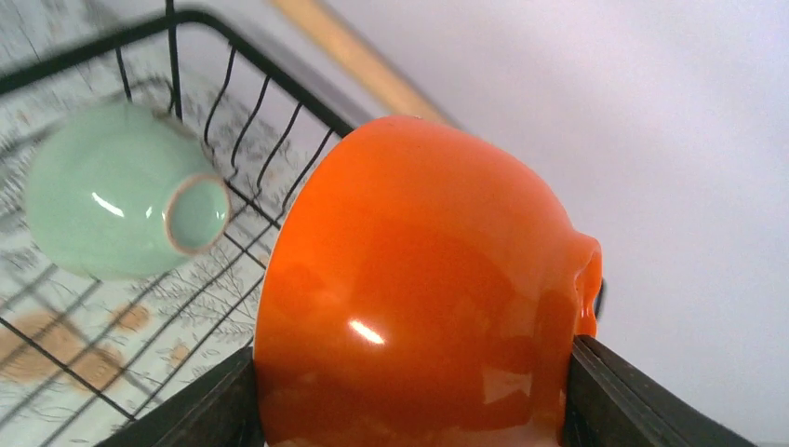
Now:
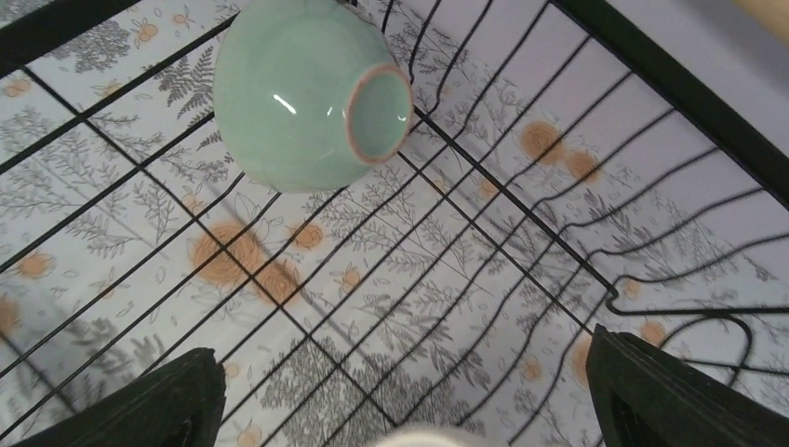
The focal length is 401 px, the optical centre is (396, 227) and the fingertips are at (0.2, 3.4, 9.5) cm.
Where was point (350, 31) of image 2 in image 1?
[168, 144]
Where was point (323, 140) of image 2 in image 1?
[142, 236]
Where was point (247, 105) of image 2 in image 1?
[64, 205]
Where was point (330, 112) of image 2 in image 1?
[150, 213]
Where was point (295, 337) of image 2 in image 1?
[116, 422]
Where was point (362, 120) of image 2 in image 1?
[180, 220]
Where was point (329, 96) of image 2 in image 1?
[148, 200]
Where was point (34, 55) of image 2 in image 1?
out of view
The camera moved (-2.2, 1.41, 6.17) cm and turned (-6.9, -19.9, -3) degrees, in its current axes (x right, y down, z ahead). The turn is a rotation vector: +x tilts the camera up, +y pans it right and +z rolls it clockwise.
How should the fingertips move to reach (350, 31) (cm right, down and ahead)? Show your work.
Same point in image 1: (168, 144)
Lens distortion: small
With the camera's turn undone = (168, 144) rotated by (6.9, 19.9, 3) degrees = (328, 97)
Parallax in y = 97 - 31 = 66 px
Pixels from centre = 97 - 227 = -130 px
Depth = (focal length * move down - pixels from centre * move ahead) / parallax = (401 * 1.41 - (-130) * 6.17) / 66 = (565.41 - (-802.1)) / 66 = 1367.51 / 66 = 20.7 cm
Right of the camera = (x - centre x) * depth / focal length = (350 - 396) * 20.7 / 401 = -2.4 cm
Down from the camera = (y - centre y) * depth / focal length = (31 - 227) * 20.7 / 401 = -10.1 cm
From the fingertips = (right, down, depth) - fingertips = (-2.4, -10.1, 20.7) - (0.2, 3.4, 9.5) = (-2.6, -13.5, 11.2) cm
Would closing now pinch that exact spot? no
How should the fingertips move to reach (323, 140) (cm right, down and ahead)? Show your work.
Same point in image 1: (142, 236)
Lens distortion: small
With the camera's turn undone = (142, 236) rotated by (6.9, 19.9, 3) degrees = (308, 181)
Parallax in y = 181 - 140 = 41 px
Pixels from centre = 181 - 227 = -46 px
Depth = (focal length * move down - pixels from centre * move ahead) / parallax = (401 * 1.41 - (-46) * 6.17) / 41 = (565.41 - (-283.82)) / 41 = 849.23 / 41 = 20.7 cm
Right of the camera = (x - centre x) * depth / focal length = (323 - 396) * 20.7 / 401 = -3.8 cm
Down from the camera = (y - centre y) * depth / focal length = (140 - 227) * 20.7 / 401 = -4.5 cm
From the fingertips = (right, down, depth) - fingertips = (-3.8, -4.5, 20.7) - (0.2, 3.4, 9.5) = (-4.0, -7.9, 11.2) cm
Would closing now pinch that exact spot? no
